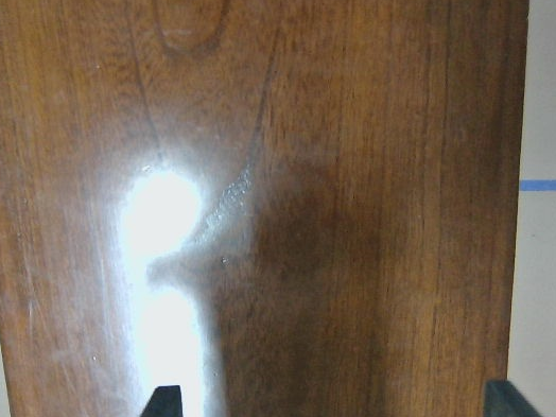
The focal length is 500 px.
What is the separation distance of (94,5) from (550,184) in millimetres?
412

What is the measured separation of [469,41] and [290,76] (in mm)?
82

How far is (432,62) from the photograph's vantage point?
0.223 metres

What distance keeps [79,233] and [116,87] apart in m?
0.072

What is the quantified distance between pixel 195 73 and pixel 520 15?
14.8 cm

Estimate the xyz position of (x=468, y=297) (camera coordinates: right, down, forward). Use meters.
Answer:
(0.093, 0.044, 0.239)

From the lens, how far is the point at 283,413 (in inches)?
10.03

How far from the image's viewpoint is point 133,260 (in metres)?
0.244

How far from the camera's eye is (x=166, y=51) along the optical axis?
0.746 feet

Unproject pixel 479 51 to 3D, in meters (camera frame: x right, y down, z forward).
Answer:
(0.090, -0.071, 0.221)

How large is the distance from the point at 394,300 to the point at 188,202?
11.1cm

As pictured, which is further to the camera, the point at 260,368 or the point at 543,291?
the point at 543,291

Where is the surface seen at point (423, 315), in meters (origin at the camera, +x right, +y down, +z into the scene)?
(0.072, 0.053, 0.242)

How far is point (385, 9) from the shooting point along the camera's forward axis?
0.220m

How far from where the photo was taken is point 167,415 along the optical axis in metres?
0.126

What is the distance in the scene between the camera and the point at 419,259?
0.237 m

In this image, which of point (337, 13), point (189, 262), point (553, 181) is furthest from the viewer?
point (553, 181)

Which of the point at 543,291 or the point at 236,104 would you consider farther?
the point at 543,291

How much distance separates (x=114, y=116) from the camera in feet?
0.764

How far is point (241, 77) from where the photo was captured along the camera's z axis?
0.228 m

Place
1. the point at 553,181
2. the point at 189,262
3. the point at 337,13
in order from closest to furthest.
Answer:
the point at 337,13 < the point at 189,262 < the point at 553,181

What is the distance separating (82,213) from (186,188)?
0.169 ft

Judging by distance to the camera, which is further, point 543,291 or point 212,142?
point 543,291
